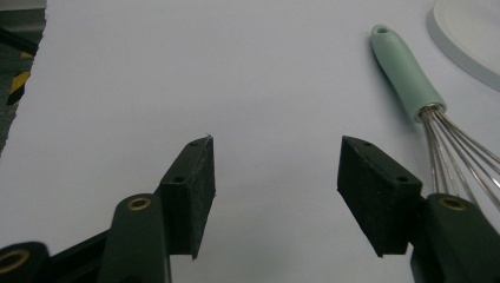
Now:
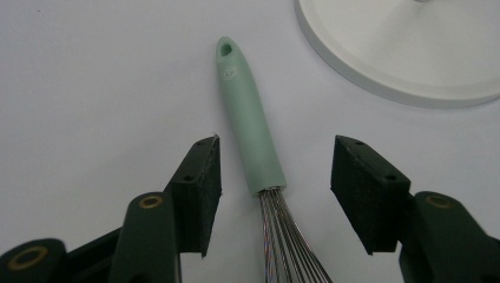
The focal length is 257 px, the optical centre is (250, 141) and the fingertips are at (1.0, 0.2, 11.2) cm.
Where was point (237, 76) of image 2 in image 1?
[397, 42]
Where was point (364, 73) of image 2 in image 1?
[491, 70]
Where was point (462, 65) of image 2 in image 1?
out of view
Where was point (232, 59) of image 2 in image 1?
[391, 34]
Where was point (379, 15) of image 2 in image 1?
out of view
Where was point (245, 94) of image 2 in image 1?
[404, 53]
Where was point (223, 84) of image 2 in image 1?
[383, 47]
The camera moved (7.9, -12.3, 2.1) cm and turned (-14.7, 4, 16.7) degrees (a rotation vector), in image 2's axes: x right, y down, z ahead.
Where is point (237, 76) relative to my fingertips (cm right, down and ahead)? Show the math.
Match in image 1: (397, 42)
Lens distortion: small
With the camera's turn undone = (397, 42) rotated by (14.7, -4, -16.7) degrees = (348, -81)
Parallax in y = -81 - 76 = -157 px
Pixels from centre = -81 - 141 = -222 px
Depth = (focal length * move down - pixels from centre * move ahead) / parallax = (257 * (-12.3) - (-222) * 2.1) / (-157) = (-3161.1 - (-466.2)) / (-157) = -2694.9 / (-157) = 17.2 cm
Right of the camera = (x - centre x) * depth / focal length = (237 - 250) * 17.2 / 257 = -0.9 cm
Down from the camera = (y - centre y) * depth / focal length = (76 - 141) * 17.2 / 257 = -4.4 cm
From the fingertips = (right, down, depth) - fingertips = (-0.9, -4.4, 17.2) - (1.0, 0.2, 11.2) = (-1.9, -4.6, 6.0) cm
Between the fingers? no
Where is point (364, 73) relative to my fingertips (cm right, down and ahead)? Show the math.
Match in image 1: (491, 70)
Lens distortion: small
With the camera's turn undone = (491, 70) rotated by (14.7, -4, -16.7) degrees = (449, -74)
Parallax in y = -74 - 73 = -147 px
Pixels from centre = -74 - 141 = -215 px
Depth = (focal length * move down - pixels from centre * move ahead) / parallax = (257 * (-12.3) - (-215) * 2.1) / (-147) = (-3161.1 - (-451.5)) / (-147) = -2709.6 / (-147) = 18.4 cm
Right of the camera = (x - centre x) * depth / focal length = (364 - 250) * 18.4 / 257 = 8.2 cm
Down from the camera = (y - centre y) * depth / focal length = (73 - 141) * 18.4 / 257 = -4.9 cm
From the fingertips = (right, down, depth) - fingertips = (8.2, -4.9, 18.4) - (1.0, 0.2, 11.2) = (7.2, -5.1, 7.2) cm
Between the fingers? no
